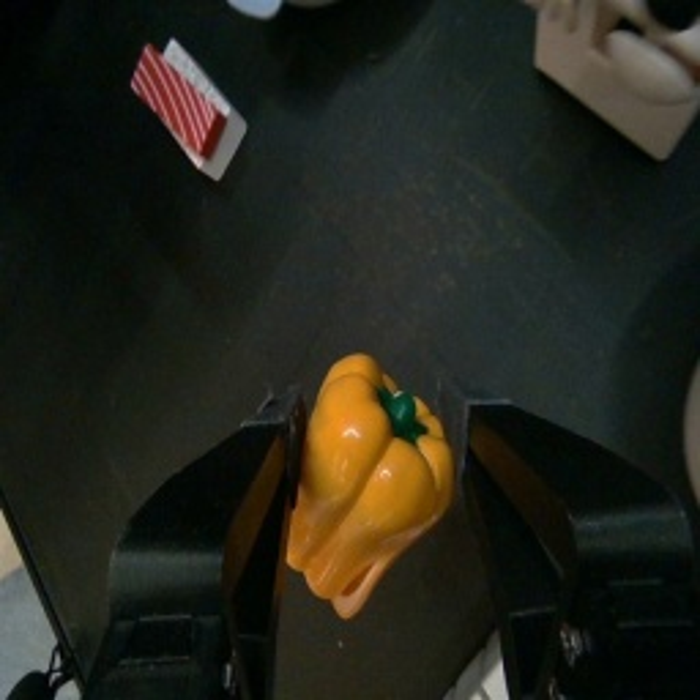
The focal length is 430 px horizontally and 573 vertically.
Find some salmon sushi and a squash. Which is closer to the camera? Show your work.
Salmon sushi: pixel (187, 108), depth: about 27.2 cm
Squash: pixel (370, 482), depth: about 11.7 cm
Comparison: 11.7 < 27.2
Answer: squash
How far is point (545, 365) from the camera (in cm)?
21.0
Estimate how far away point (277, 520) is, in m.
0.12
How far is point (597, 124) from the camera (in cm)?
21.0
